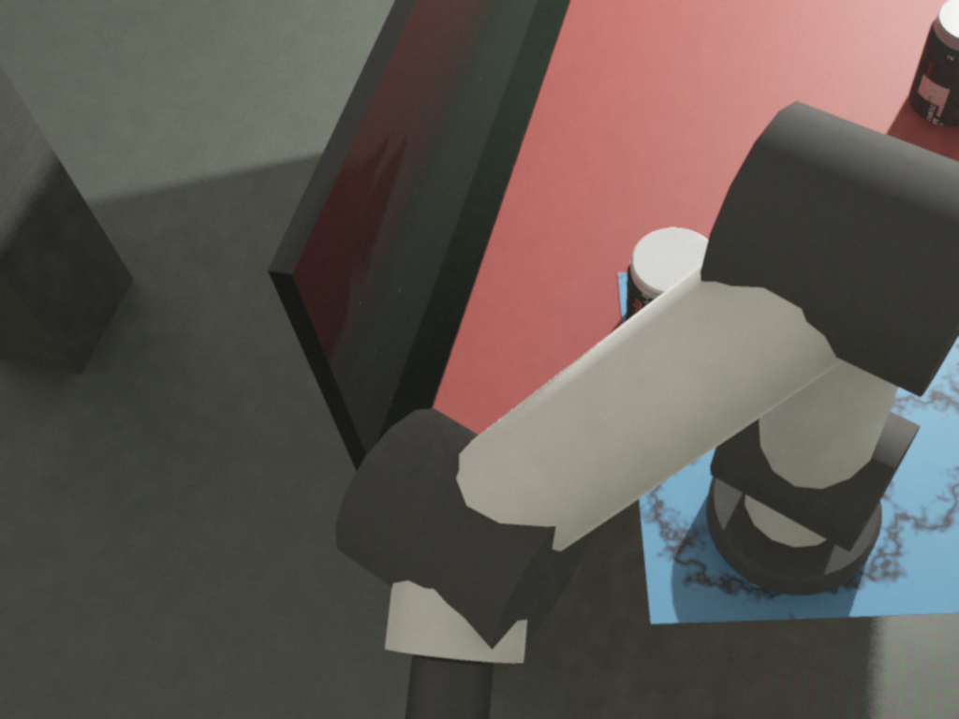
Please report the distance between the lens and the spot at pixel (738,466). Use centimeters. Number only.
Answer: 74
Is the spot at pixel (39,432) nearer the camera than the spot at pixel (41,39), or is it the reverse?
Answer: spot at pixel (39,432)
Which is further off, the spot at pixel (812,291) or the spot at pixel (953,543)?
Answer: spot at pixel (953,543)
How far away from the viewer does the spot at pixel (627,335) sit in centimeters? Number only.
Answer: 52
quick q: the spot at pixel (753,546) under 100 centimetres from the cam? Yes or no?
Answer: Yes
